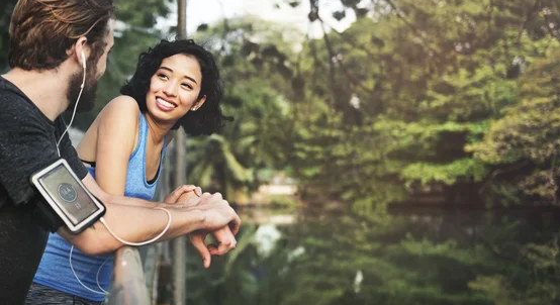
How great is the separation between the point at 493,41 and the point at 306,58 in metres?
4.79

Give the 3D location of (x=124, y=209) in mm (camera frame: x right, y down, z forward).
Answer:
(-208, 76, 1060)

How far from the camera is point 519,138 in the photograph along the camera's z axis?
59.4 feet

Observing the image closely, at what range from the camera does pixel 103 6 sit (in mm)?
1111

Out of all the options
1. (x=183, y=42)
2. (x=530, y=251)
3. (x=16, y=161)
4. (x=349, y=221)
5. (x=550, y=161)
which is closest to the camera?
(x=16, y=161)

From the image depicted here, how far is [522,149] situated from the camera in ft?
58.9

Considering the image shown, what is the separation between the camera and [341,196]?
74.3ft

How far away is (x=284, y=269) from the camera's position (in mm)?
11746

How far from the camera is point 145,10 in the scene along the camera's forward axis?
13.3m

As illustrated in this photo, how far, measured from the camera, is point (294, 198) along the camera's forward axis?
24.1m

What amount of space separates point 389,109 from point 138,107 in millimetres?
20294

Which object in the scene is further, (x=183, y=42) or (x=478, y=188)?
(x=478, y=188)

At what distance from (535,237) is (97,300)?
16554 millimetres

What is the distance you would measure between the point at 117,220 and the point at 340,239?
663 inches

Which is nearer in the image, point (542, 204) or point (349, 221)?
point (542, 204)

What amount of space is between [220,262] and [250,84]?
8.73m

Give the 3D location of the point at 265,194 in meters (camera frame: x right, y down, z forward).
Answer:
(-0.46, 1.32, 24.99)

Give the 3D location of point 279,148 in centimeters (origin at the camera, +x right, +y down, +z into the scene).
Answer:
(-2, -10, 2328)

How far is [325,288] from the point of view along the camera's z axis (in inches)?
383

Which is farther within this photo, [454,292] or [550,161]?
[550,161]

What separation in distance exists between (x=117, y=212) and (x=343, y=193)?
21.7m

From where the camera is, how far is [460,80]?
65.6 feet

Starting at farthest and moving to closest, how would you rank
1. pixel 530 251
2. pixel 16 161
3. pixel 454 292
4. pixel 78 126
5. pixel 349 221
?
pixel 349 221
pixel 530 251
pixel 454 292
pixel 78 126
pixel 16 161
